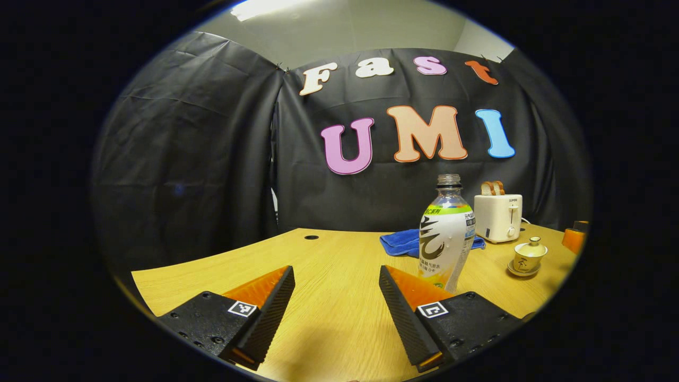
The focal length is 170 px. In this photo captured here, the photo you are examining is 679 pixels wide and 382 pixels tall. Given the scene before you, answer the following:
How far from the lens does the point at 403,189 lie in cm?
85.4

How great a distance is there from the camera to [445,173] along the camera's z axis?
766 mm

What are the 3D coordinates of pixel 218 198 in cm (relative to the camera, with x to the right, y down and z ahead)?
(-70.4, 3.0, 80.2)

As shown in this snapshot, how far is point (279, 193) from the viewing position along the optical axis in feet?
3.542

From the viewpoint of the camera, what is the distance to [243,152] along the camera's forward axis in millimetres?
955

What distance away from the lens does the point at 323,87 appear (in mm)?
1067

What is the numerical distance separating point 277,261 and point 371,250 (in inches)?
11.96

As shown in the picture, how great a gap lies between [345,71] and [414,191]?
1157mm

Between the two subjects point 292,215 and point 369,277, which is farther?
point 292,215

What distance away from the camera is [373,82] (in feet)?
3.018

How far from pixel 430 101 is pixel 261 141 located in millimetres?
1149

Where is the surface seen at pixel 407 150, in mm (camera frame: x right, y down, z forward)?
(364, -262, 842)

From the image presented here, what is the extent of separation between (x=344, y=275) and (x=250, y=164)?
0.971 metres

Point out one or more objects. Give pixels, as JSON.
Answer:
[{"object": "uncapped plastic water bottle", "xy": [446, 233]}, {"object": "cloth", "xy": [403, 243]}, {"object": "teacup", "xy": [528, 255]}, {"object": "wooden table", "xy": [339, 265]}]

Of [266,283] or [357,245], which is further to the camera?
[357,245]

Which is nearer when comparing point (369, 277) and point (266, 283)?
point (266, 283)

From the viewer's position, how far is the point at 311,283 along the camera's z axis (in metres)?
0.323

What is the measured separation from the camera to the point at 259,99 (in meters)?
1.033
